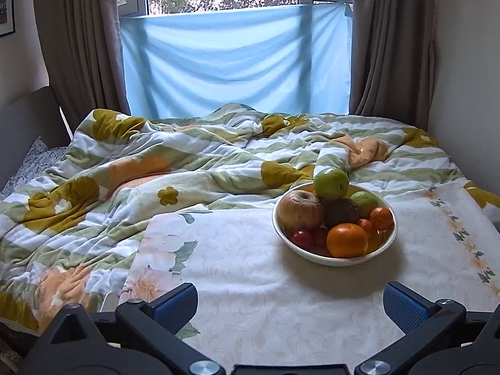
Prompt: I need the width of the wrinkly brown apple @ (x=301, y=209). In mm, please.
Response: Probably around 69 mm.

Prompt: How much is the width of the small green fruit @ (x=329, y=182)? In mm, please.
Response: Around 53 mm, I'd say.

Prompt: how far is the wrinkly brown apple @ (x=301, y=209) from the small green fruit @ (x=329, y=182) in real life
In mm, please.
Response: Looks like 60 mm.

